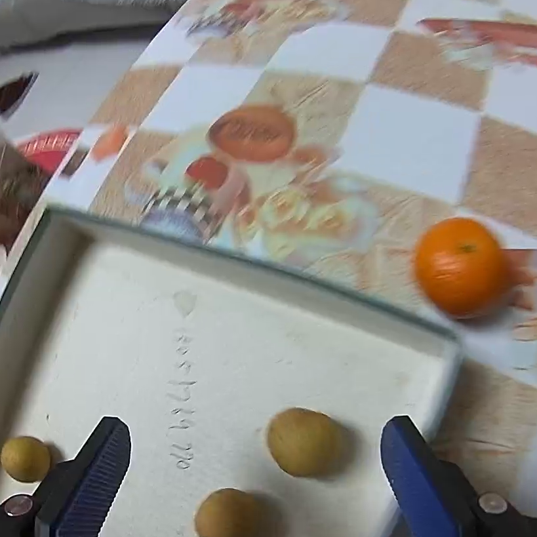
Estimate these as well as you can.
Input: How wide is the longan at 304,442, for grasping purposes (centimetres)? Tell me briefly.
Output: The width across the longan at 304,442 works out to 2.7 cm.
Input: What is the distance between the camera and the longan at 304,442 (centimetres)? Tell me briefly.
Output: The depth of the longan at 304,442 is 13.3 cm.
